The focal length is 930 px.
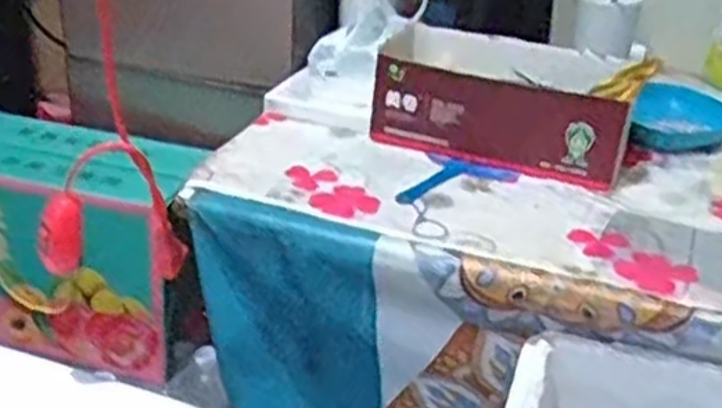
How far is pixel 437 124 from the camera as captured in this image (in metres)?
0.940

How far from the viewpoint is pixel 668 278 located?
76.5cm

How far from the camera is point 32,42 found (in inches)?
45.89

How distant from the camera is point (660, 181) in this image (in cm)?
92.9

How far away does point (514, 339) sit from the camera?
2.707 feet

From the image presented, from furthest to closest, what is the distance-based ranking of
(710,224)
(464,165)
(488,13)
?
(488,13) > (464,165) > (710,224)

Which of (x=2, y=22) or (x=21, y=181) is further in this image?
(x=2, y=22)

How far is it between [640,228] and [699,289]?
105 mm

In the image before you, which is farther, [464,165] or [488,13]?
[488,13]

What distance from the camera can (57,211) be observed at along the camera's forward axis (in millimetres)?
583

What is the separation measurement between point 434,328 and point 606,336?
14.8cm

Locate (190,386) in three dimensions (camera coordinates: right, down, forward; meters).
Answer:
(-0.203, 0.217, 1.096)

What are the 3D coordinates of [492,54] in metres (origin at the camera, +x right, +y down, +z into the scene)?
(0.140, -0.158, 1.001)

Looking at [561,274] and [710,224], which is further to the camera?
[710,224]

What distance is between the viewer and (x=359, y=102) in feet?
3.234

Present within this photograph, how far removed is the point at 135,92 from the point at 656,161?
1.903ft

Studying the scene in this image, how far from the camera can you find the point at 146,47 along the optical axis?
1055 mm

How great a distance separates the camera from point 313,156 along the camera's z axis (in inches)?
37.53

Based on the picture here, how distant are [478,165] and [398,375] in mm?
223

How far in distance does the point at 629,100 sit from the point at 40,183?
24.18 inches

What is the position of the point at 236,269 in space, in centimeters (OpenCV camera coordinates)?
(-11.6, 6.1, 86.2)

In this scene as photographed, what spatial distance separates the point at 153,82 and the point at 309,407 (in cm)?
41.9

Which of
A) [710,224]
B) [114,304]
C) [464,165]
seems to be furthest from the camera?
[114,304]
